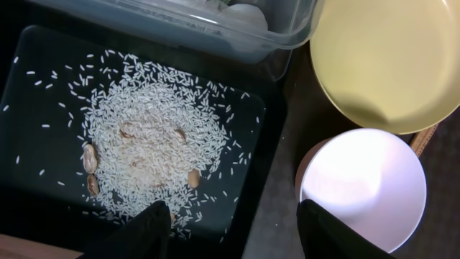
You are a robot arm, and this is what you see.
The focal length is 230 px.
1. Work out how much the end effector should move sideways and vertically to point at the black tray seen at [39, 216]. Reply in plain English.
Approximately 18.5 centimeters left and 10.0 centimeters down.
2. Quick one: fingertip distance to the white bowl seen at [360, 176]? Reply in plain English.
Close to 20.6 centimeters.
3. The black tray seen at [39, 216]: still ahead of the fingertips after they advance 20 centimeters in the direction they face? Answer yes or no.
No.
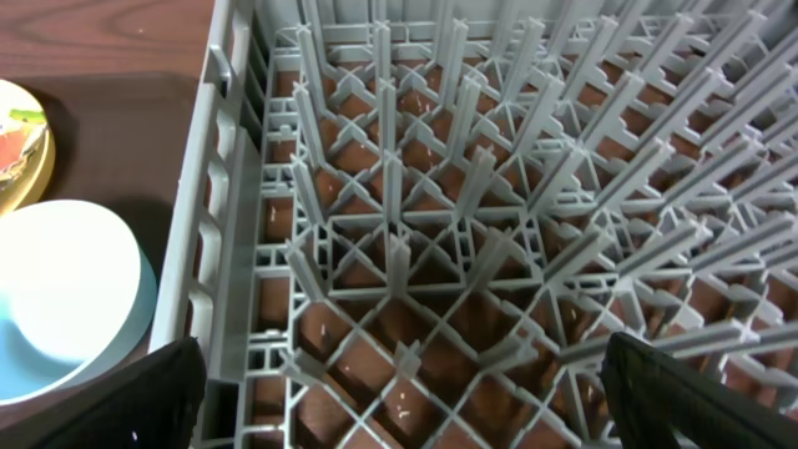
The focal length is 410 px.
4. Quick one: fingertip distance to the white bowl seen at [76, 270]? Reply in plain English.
Close to 28.5 centimeters.
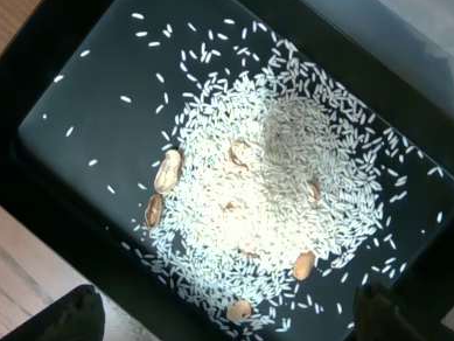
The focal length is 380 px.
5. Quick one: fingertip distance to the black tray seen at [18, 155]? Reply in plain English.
Close to 20.5 centimeters.
